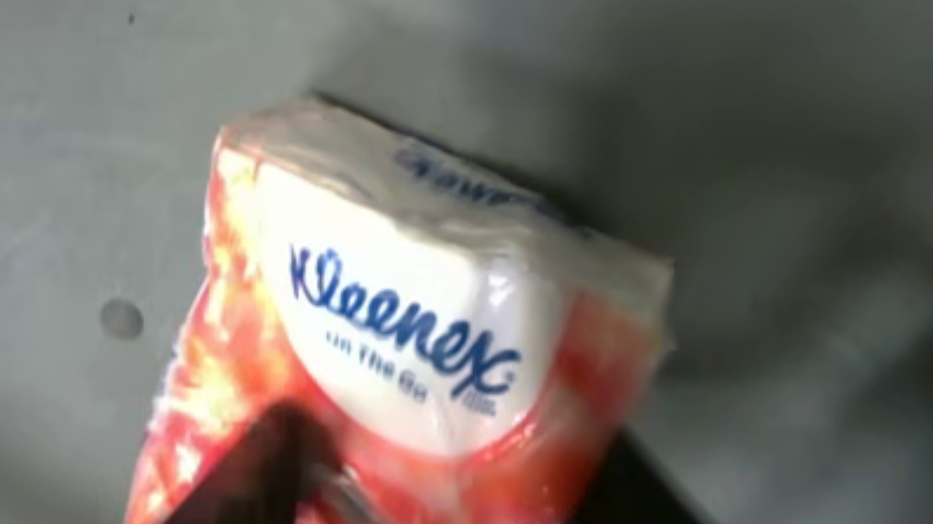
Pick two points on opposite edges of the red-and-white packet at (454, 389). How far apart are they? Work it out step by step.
Physical size: about 4.8 cm
Edge pixels: (193, 312), (613, 436)
Size in pixels = sqrt((613 - 193)^2 + (436 - 312)^2) = 438 px
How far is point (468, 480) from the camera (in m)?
0.075
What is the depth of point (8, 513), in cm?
13.1
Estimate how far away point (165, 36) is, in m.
0.100
